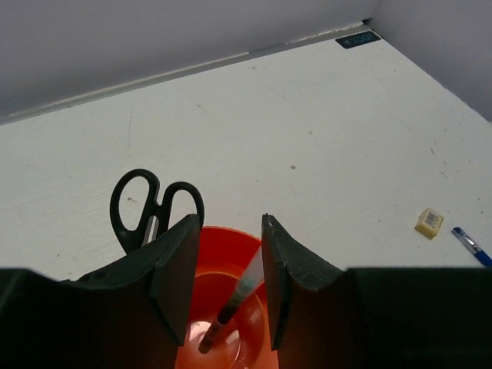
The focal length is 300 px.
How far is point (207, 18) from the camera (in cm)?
45.7
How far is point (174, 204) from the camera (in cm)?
34.4
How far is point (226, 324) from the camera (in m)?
0.209
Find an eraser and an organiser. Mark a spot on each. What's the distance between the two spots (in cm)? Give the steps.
Eraser: at (429, 221), depth ~ 36.9 cm
Organiser: at (219, 254), depth ~ 24.2 cm
Difference across the image ~ 25.1 cm
Depth difference = 36.9 - 24.2 = 12.7 cm
Straight-line distance = sqrt(difference across the image**2 + depth difference**2) = sqrt(25.1**2 + 12.7**2) = 28.1 cm
